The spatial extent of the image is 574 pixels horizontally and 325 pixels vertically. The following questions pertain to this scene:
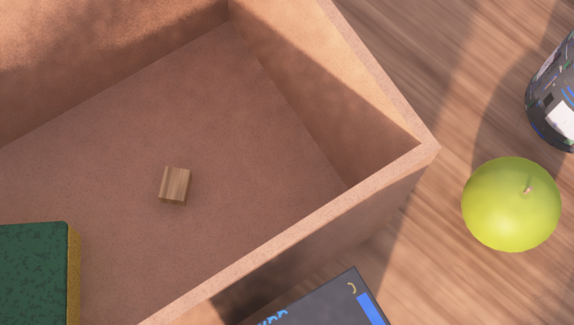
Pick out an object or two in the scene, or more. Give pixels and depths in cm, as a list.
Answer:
- block (175,186): 48.5 cm

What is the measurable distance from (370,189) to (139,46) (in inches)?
9.35

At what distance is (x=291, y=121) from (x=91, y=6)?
163 millimetres

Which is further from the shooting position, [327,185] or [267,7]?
[327,185]

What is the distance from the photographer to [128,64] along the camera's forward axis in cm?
51.0

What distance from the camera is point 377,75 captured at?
347 millimetres

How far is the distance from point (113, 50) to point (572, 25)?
0.344 metres

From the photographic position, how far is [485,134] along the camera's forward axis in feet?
1.710

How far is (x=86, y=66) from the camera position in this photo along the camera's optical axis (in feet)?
1.571

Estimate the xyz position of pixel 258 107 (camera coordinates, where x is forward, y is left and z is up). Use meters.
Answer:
(0.520, 0.021, 0.039)

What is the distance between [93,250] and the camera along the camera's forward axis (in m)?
0.485

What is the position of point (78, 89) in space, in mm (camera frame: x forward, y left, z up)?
(498, 145, 51)

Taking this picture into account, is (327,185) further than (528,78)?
No

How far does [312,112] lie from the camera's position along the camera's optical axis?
477 millimetres

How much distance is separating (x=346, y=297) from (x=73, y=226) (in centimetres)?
25.3

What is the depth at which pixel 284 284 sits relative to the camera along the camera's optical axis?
43.7 centimetres

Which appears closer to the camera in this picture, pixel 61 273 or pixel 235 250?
pixel 61 273

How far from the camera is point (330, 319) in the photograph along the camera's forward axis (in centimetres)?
30.1
